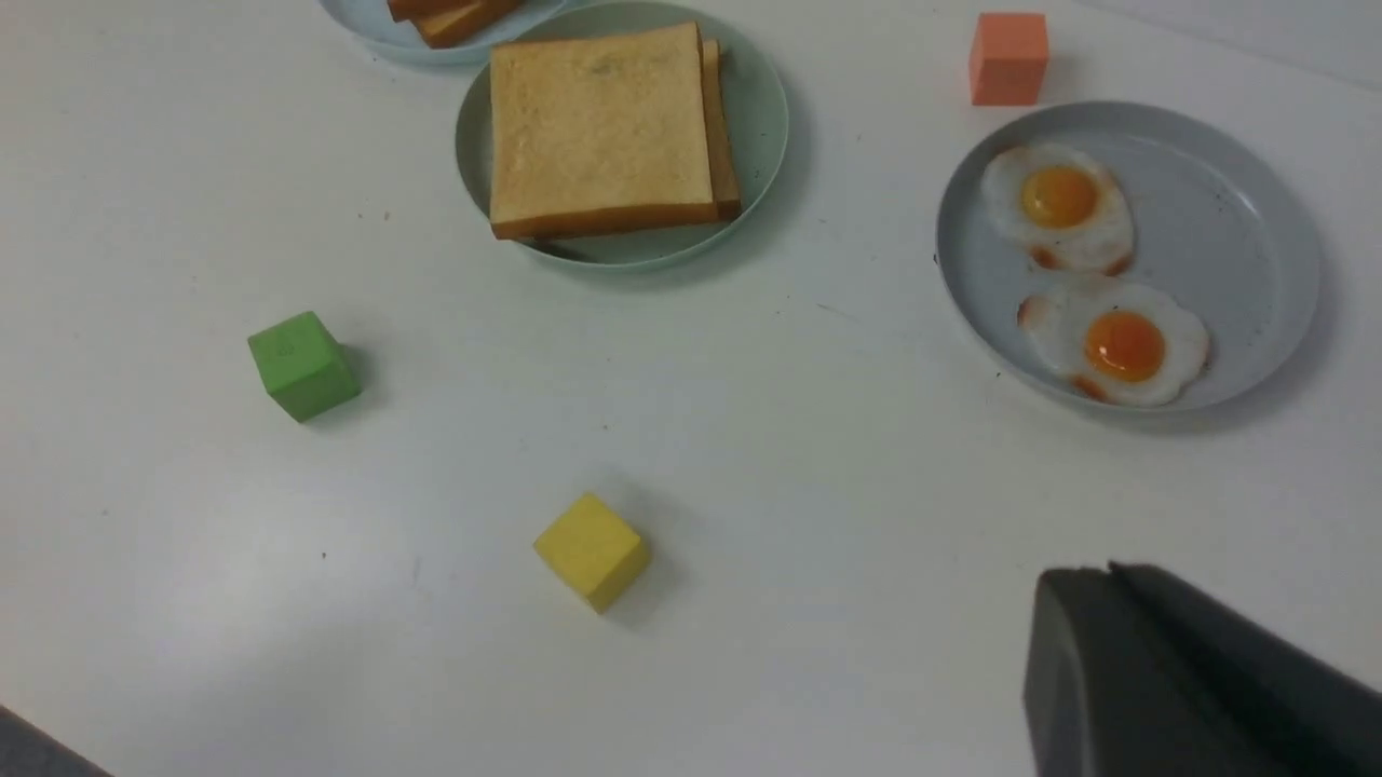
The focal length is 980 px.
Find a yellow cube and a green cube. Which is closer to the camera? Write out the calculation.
Yellow cube: at (593, 550), depth ≈ 42.8 cm
Green cube: at (303, 365), depth ≈ 47.6 cm
Compare the depths: 42.8 < 47.6
Closer to the camera: yellow cube
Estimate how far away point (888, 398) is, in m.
0.49
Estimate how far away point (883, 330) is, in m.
0.51
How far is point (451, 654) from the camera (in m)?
0.45
